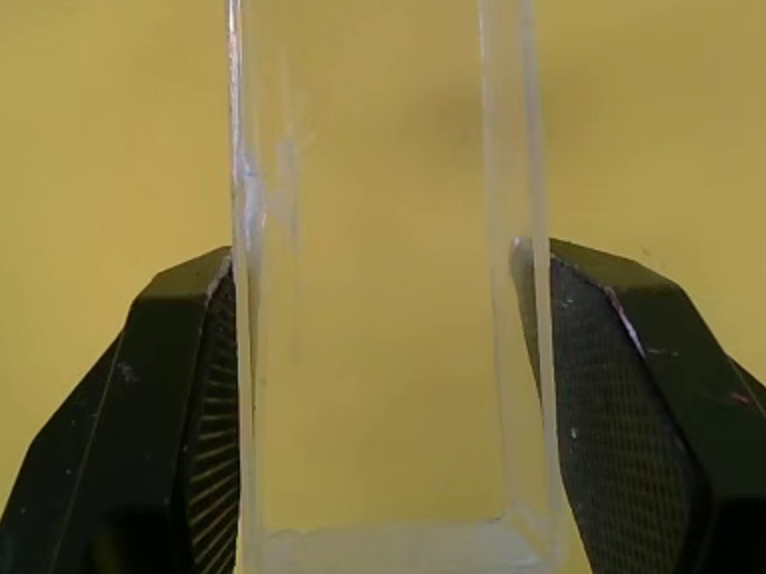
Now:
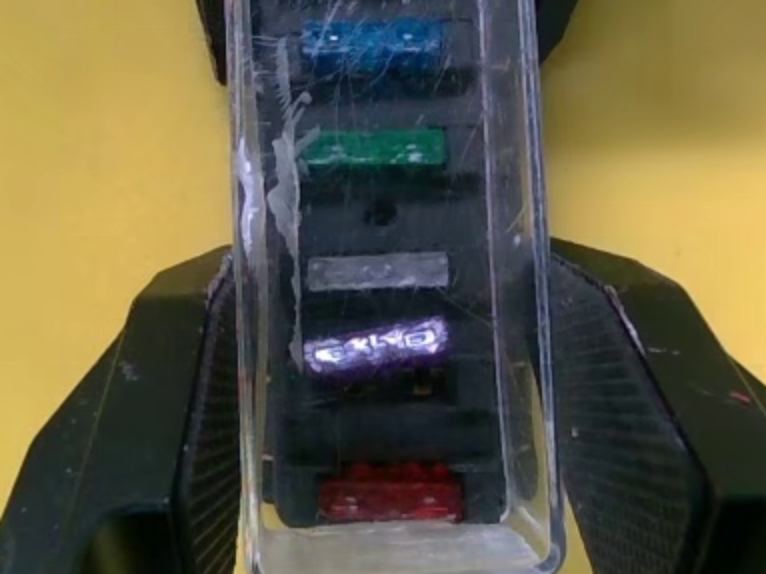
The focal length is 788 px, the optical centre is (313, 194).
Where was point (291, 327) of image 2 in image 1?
moved
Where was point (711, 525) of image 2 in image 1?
on the gripper
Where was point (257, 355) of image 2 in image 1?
moved
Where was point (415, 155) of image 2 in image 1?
moved
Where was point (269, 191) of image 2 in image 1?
moved
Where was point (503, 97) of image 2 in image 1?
moved
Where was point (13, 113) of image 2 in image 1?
out of view
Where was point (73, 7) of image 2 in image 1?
out of view
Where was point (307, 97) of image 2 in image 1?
moved
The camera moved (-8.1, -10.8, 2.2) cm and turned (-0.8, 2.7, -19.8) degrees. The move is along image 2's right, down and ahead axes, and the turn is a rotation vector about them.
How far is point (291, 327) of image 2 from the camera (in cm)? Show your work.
Match in image 1: it moved, so can't triangulate
Estimated depth ≈ 9.4 cm
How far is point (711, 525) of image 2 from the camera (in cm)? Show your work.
Match in image 1: it moves with the camera, so can't triangulate
Estimated depth ≈ 5.9 cm
